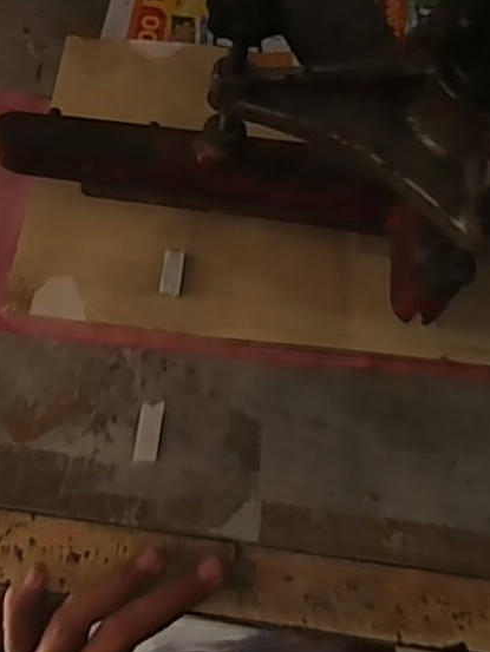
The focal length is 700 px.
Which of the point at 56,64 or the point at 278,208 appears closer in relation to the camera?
the point at 278,208

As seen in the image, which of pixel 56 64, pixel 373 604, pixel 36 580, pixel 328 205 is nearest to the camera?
pixel 36 580

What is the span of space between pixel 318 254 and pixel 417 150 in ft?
0.371

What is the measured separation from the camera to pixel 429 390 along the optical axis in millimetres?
413

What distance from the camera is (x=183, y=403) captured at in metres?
0.387

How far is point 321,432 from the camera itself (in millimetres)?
393

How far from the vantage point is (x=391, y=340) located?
1.368ft

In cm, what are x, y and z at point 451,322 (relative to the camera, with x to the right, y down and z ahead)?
(11.8, -0.3, 42.2)

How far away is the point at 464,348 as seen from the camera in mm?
421

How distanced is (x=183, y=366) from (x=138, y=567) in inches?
4.32

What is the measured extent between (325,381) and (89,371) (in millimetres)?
133

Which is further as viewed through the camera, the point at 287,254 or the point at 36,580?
the point at 287,254

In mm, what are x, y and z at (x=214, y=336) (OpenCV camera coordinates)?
(-19, 5, 409)

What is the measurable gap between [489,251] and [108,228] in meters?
0.220

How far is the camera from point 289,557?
36.9 cm

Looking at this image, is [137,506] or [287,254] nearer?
[137,506]

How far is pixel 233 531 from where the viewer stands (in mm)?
368

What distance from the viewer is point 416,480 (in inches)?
15.41

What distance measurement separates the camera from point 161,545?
360 mm

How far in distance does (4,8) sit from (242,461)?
37.6 centimetres

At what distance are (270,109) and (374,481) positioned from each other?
203 mm

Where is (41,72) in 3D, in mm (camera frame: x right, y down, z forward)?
(-146, -183, 478)

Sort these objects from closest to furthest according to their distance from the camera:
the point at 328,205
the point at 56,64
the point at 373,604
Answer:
the point at 373,604, the point at 328,205, the point at 56,64
